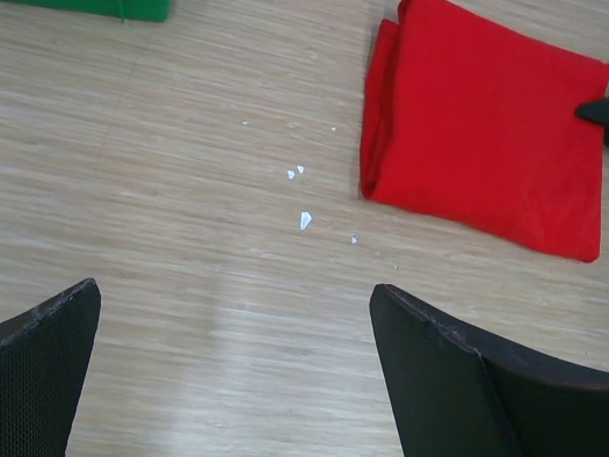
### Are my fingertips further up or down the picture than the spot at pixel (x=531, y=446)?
Up.

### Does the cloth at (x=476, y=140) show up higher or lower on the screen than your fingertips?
Higher.

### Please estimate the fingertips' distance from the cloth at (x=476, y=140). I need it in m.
Approximately 0.34 m.

